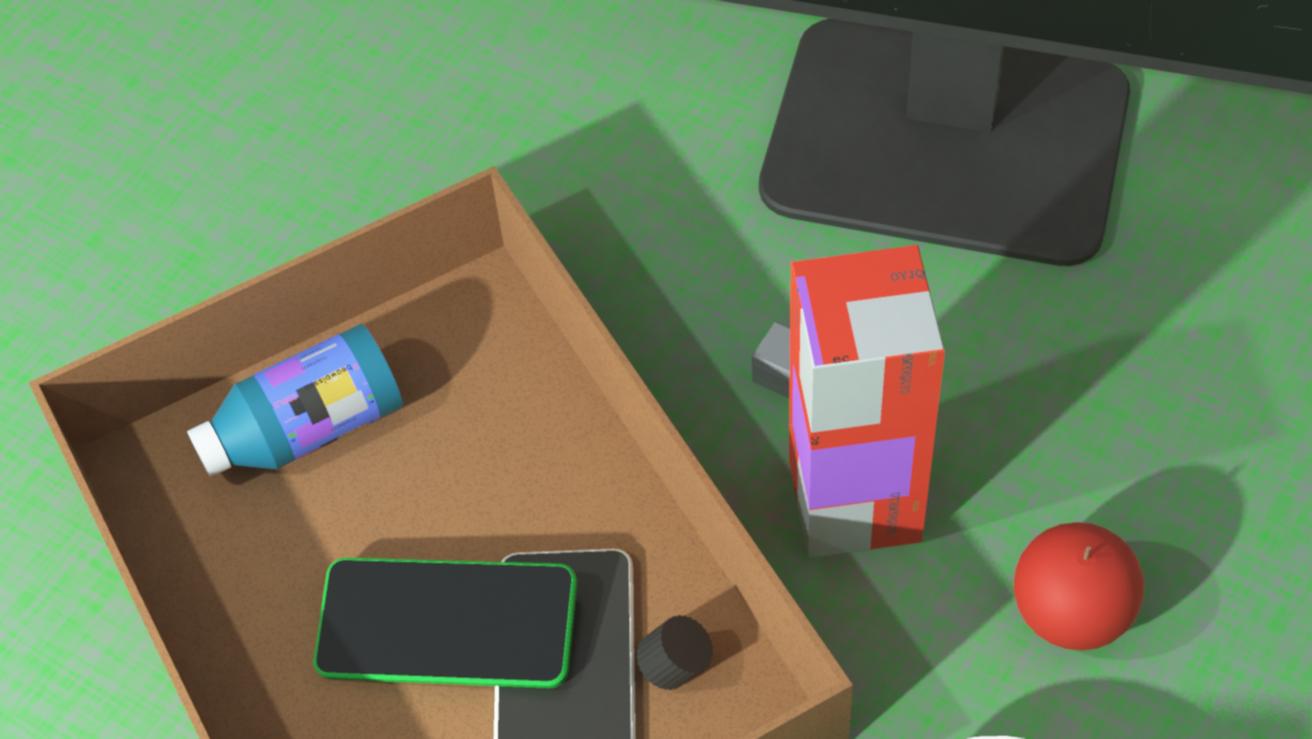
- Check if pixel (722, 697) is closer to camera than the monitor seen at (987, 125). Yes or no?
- yes
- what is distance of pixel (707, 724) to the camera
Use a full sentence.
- In camera coordinates, pixel (707, 724) has a depth of 44.0in.
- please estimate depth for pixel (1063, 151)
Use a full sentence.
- Pixel (1063, 151) sits 51.8in from the camera.
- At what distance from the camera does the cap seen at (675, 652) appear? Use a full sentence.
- The distance from the camera to the cap seen at (675, 652) is 43.4in.
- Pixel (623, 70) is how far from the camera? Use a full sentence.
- From the viewpoint of this photo, pixel (623, 70) is 54.6in away.
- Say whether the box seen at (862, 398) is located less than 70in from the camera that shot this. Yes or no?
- yes
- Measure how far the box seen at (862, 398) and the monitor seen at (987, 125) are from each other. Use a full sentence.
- The vector from the box seen at (862, 398) to the monitor seen at (987, 125) has a length of 13.7in.
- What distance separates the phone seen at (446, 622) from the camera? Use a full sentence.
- The image puts the phone seen at (446, 622) at a depth of 44.8in.
